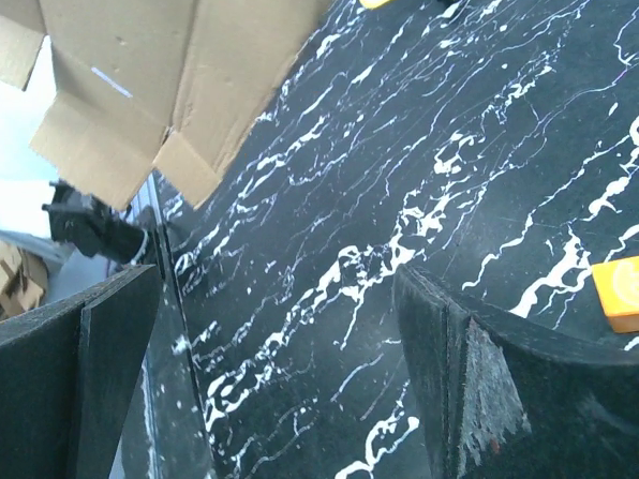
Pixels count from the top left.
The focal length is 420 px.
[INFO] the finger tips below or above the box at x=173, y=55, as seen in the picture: below
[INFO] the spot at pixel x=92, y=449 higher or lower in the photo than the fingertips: lower
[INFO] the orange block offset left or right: right: 16.8 centimeters
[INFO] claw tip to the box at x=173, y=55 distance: 12.4 centimeters
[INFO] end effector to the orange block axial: 2.7 centimeters
